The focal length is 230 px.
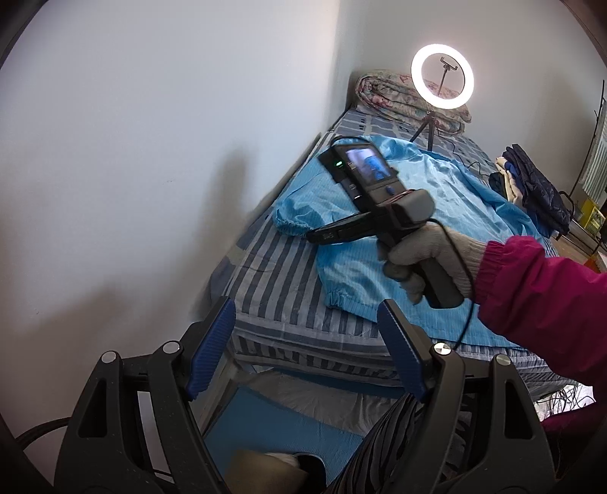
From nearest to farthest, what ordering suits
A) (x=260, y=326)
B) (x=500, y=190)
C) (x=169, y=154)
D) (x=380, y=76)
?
(x=169, y=154) → (x=260, y=326) → (x=500, y=190) → (x=380, y=76)

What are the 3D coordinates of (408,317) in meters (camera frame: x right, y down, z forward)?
(0.144, 0.105, 0.290)

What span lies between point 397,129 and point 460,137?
2.555ft

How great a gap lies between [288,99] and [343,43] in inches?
24.15

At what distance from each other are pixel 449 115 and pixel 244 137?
132.5cm

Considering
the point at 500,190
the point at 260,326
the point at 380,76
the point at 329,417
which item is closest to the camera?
the point at 260,326

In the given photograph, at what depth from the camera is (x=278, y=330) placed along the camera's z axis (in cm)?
26.8

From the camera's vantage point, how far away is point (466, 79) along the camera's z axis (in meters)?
0.553

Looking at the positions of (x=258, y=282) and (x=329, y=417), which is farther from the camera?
(x=329, y=417)

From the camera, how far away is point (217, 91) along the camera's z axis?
0.707 ft

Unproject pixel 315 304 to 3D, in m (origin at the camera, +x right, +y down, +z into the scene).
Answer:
(0.015, 0.081, 0.296)

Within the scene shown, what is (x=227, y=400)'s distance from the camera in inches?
16.69

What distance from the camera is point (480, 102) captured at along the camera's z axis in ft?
3.941

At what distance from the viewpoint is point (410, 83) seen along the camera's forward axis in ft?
3.297

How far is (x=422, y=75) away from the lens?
23.73 inches

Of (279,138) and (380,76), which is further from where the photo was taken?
(380,76)

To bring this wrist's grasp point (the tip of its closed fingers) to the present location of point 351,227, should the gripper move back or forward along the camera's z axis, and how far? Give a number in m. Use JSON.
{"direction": "forward", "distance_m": 0.115}

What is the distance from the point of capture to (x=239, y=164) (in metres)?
0.331

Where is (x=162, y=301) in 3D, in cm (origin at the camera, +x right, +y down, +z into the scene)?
(-16.3, 6.9, 23.0)

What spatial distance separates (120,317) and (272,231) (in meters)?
0.266

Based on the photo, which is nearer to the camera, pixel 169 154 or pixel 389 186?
pixel 169 154

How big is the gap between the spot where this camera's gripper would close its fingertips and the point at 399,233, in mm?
131

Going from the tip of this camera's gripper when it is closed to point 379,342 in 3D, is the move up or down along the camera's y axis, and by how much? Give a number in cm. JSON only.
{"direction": "down", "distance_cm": 9.3}

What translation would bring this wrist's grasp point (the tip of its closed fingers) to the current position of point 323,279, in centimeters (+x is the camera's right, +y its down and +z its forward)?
(2.7, 1.7, 18.7)

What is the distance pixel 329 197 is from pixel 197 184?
280 millimetres

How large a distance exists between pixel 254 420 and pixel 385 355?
355mm

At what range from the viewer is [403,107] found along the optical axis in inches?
44.06
